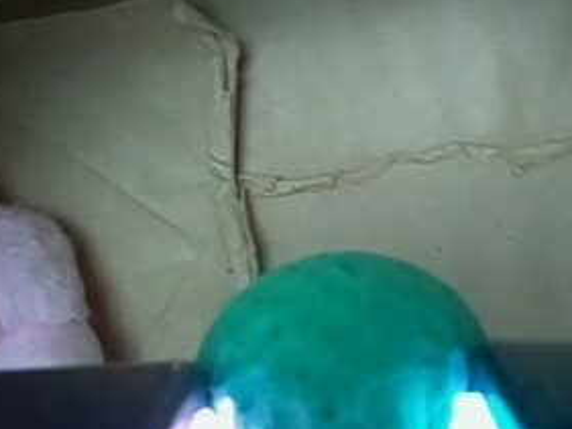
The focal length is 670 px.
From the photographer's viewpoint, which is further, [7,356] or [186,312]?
[186,312]

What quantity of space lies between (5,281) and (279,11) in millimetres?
98

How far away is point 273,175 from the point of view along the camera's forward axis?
0.602 feet

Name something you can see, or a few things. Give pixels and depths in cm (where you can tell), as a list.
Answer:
- bunny [1, 285]: 16.0 cm
- bag [406, 41]: 17.7 cm
- ball [338, 387]

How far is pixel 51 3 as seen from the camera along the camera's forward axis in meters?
0.185

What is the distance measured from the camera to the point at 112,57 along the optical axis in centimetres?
18.4

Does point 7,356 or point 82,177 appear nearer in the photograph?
point 7,356

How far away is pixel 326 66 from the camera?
0.180 metres

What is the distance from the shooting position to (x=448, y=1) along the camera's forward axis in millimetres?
174

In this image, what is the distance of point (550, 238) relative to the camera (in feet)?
0.583

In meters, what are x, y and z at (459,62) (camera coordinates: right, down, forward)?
(0.046, -0.041, 0.175)

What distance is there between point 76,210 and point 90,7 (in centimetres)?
5.7

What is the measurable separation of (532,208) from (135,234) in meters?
0.109

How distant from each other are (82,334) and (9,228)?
0.032 metres

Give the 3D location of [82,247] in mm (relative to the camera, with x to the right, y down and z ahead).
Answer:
(-57, 9, 192)

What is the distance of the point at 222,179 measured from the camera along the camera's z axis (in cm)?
18.2

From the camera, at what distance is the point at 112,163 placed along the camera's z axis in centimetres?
18.8
